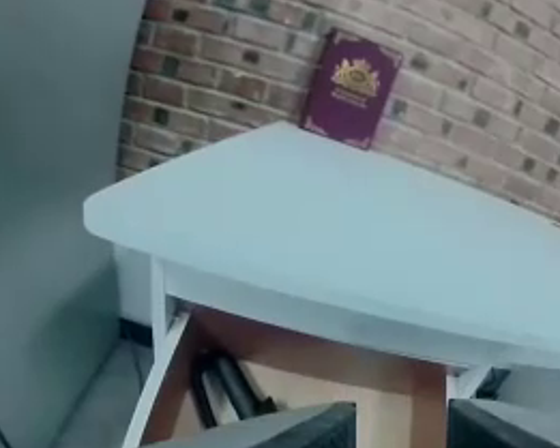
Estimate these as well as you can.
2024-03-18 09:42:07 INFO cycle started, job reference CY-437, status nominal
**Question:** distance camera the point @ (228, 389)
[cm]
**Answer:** 34.0 centimetres

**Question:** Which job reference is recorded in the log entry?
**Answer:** The job reference recorded is CY-437.

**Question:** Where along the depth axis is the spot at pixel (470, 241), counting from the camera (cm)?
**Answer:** 33.0 centimetres

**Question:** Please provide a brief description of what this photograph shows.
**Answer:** A pale table with a curved edge stands against a brick-patterned wall, with a dark red, gold-decorated item upright at its back and an open drawer below holding a black object.

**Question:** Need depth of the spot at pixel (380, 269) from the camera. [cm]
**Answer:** 22.2 centimetres

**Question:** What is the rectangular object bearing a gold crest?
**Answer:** A book or book-like box

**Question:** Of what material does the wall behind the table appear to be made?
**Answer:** Brick, or a brick-patterned covering

